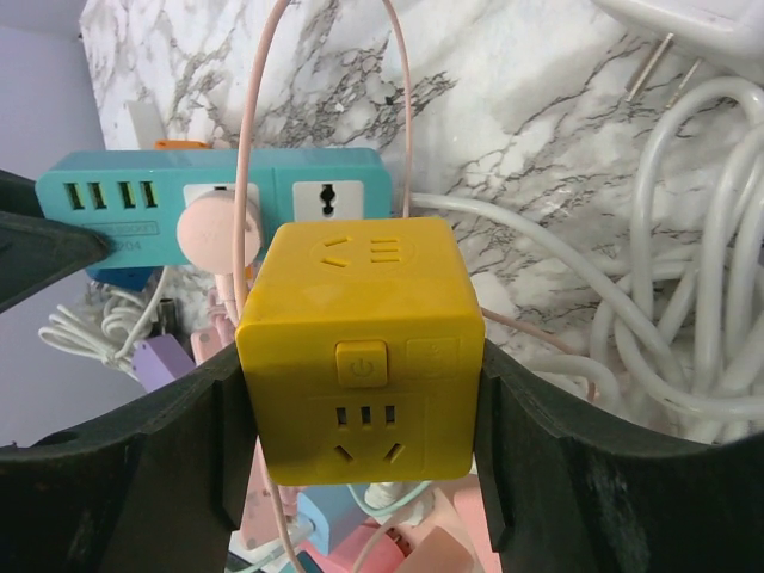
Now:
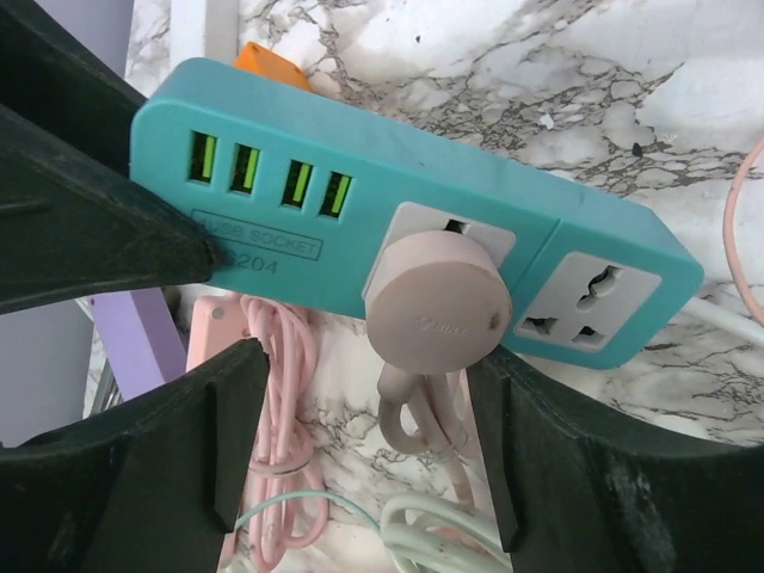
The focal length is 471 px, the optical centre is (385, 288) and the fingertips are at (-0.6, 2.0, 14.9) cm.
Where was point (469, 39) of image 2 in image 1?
[282, 74]
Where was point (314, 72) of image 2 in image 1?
[213, 140]
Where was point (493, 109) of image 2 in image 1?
[310, 114]
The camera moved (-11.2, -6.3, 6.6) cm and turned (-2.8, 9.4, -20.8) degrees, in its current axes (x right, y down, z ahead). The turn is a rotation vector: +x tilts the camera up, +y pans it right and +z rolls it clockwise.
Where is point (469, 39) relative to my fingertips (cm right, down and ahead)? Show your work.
In image 1: (282, 74)
Lens distortion: small
Without the rotation = (282, 74) rotated by (2.8, -9.4, 20.8) degrees = (290, -1)
Parallax in x = 290 − 469 = -179 px
Pixels from centre = 290 − 385 = -95 px
Depth = (focal length × move right − pixels from centre × move ahead) ÷ parallax = (471 × (-11.2) − (-95) × 6.6) ÷ (-179) = (-5275.2 − (-627)) ÷ (-179) = -4648.2 ÷ (-179) = 26.0 cm
Right of the camera ≈ 4.7 cm
Down from the camera ≈ -13.9 cm
From the fingertips = (right, down, depth) − fingertips = (4.7, -13.9, 26.0) − (-0.6, 2.0, 14.9) = (5.3, -15.9, 11.1) cm
Between the fingers? no
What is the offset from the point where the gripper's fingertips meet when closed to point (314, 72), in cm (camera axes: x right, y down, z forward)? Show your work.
In image 1: (213, 140)
Lens distortion: small
Without the rotation = (213, 140) rotated by (2.8, -9.4, 20.8) degrees = (193, 33)
Parallax in x = 193 − 314 = -121 px
Pixels from centre = 193 − 385 = -192 px
Depth = (focal length × move right − pixels from centre × move ahead) ÷ parallax = (471 × (-11.2) − (-192) × 6.6) ÷ (-121) = (-5275.2 − (-1267.2)) ÷ (-121) = -4008 ÷ (-121) = 33.1 cm
Right of the camera ≈ -5.0 cm
Down from the camera ≈ -15.4 cm
From the fingertips = (right, down, depth) − fingertips = (-5.0, -15.4, 33.1) − (-0.6, 2.0, 14.9) = (-4.4, -17.4, 18.2) cm
Between the fingers? no
